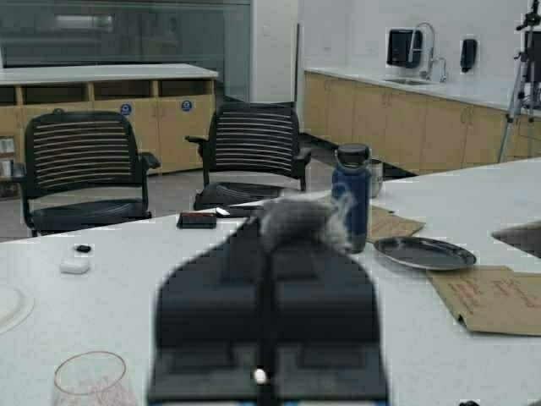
farther from viewpoint the surface at (35, 260) vs the surface at (258, 124): surface at (258, 124)
camera depth of the surface at (129, 134) (m): 2.2
depth of the surface at (347, 21) (m): 4.9
distance to the surface at (138, 71) minus distance to the surface at (139, 299) (m): 3.1
the surface at (434, 155) distance from lens (m): 3.9
